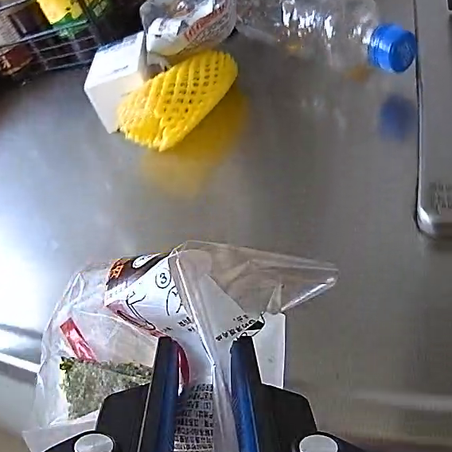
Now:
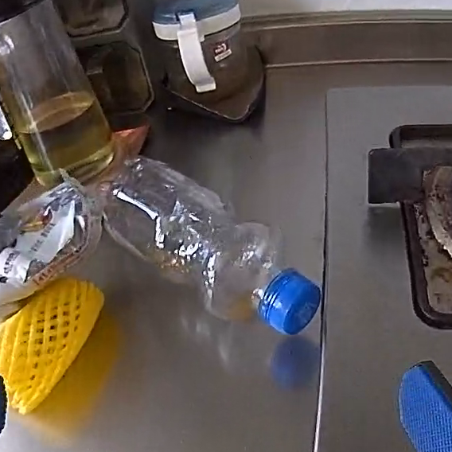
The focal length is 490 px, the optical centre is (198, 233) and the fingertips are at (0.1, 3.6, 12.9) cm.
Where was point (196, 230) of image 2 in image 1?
[315, 7]
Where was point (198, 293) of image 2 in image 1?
[317, 55]
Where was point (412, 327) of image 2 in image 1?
out of view
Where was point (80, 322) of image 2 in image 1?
[219, 79]
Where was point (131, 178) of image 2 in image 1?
out of view
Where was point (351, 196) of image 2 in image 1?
[435, 10]
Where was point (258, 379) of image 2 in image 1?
[369, 133]
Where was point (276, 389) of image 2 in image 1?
[385, 138]
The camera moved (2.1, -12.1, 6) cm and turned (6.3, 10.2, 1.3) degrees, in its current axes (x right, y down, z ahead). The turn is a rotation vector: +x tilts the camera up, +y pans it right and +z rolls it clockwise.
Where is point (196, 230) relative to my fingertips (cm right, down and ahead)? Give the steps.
Match in image 1: (315, 7)
Lens distortion: too large to triangulate
Depth by eye ≈ 27.1 cm
Right of the camera = (x - centre x) · depth / focal length = (196 - 198) · 27.1 / 490 = -0.1 cm
Down from the camera = (y - centre y) · depth / focal length = (230 - 233) · 27.1 / 490 = -0.2 cm
From the fingertips = (right, down, depth) - fingertips = (-0.1, -0.2, 27.1) - (0.1, 3.6, 12.9) = (-0.2, -3.8, 14.2) cm
Is that point where the fingertips would close? no
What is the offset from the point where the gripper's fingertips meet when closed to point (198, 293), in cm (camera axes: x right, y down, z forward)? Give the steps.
Match in image 1: (317, 55)
Lens distortion: significant, but it mostly cancels in the depth
With the camera's turn undone = (317, 55) rotated by (-6.3, -10.2, -1.3) degrees = (222, 116)
Parallax in y = 116 - 293 = -177 px
Pixels from centre = 116 - 233 = -117 px
Depth = (focal length · move down - pixels from centre · move ahead) / parallax = (490 · (-12.1) - (-117) · 6) / (-177) = (-5929 - (-702)) / (-177) = -5227 / (-177) = 29.5 cm
Right of the camera = (x - centre x) · depth / focal length = (198 - 198) · 29.5 / 490 = 0.0 cm
Down from the camera = (y - centre y) · depth / focal length = (293 - 233) · 29.5 / 490 = 3.6 cm
From the fingertips = (right, down, depth) - fingertips = (0.0, 3.6, 29.5) - (0.1, 3.6, 12.9) = (-0.1, 0.0, 16.6) cm
Is that point where the fingertips would close? no
